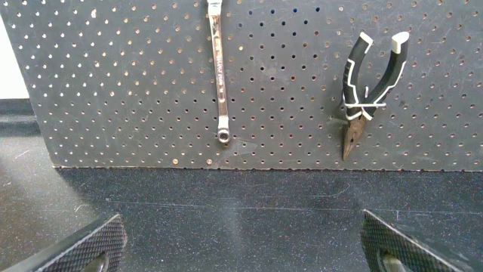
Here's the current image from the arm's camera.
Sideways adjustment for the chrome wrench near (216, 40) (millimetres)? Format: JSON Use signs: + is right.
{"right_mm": -39}
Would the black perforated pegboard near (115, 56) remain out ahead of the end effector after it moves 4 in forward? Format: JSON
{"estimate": true}
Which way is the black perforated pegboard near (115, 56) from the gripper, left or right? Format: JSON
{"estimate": "left"}
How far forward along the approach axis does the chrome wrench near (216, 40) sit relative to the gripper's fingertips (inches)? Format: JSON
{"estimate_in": 9.5}
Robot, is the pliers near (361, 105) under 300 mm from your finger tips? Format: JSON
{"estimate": true}
